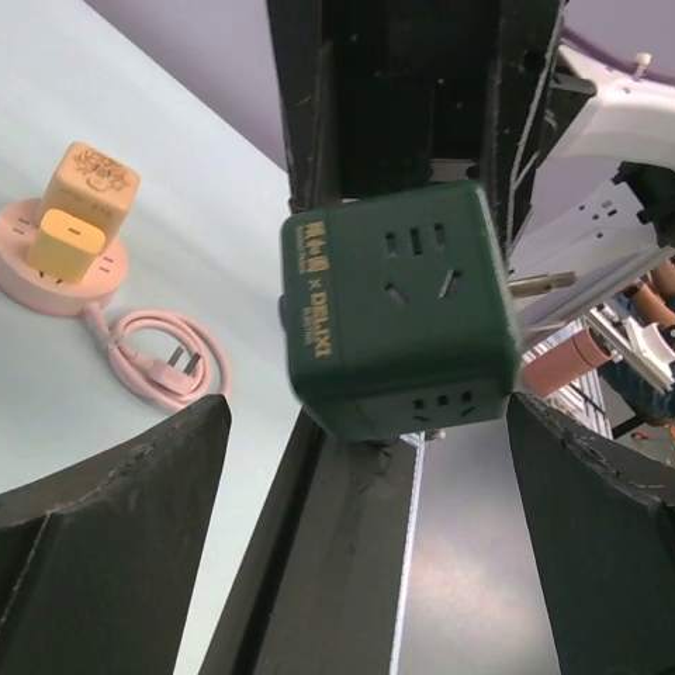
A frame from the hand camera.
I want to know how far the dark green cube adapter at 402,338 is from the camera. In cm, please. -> ~12.7 centimeters.
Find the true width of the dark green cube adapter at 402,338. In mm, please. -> ~52 millimeters.
